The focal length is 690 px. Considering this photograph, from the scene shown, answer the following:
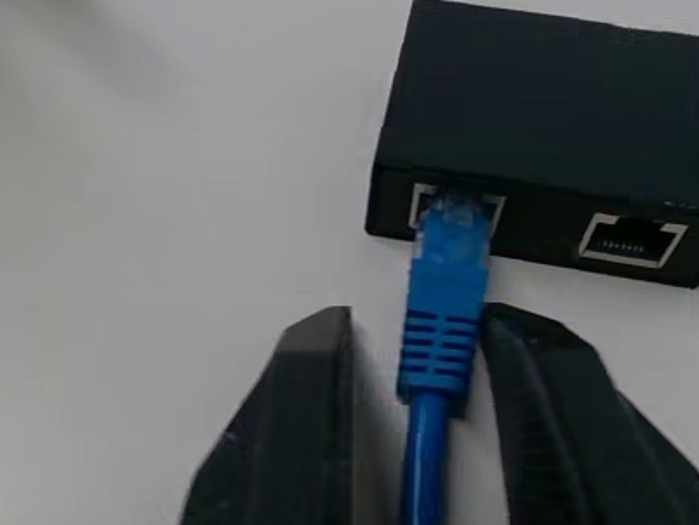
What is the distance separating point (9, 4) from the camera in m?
0.157

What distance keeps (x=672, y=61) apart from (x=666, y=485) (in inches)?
3.47

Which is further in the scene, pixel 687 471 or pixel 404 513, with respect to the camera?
pixel 404 513

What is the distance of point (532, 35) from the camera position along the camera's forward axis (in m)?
0.122

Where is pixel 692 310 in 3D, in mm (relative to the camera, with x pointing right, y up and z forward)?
(59, -8, 117)

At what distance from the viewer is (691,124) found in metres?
0.114

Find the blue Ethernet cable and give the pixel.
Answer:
(439, 372)

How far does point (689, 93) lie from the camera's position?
119 millimetres

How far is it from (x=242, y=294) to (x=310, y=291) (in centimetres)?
1.1

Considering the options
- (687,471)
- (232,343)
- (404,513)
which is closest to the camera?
(687,471)

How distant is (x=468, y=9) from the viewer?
125 millimetres

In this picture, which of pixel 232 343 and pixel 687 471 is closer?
pixel 687 471

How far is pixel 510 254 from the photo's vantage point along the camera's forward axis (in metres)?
0.119

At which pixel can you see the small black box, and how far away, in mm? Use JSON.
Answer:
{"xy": [557, 164], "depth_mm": 106}

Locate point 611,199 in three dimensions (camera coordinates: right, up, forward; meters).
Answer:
(0.040, 0.010, 0.104)

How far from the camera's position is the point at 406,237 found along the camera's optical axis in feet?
0.393

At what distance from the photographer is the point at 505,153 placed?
105 millimetres

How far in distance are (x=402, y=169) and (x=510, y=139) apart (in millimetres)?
18

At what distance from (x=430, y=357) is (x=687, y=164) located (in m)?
0.053
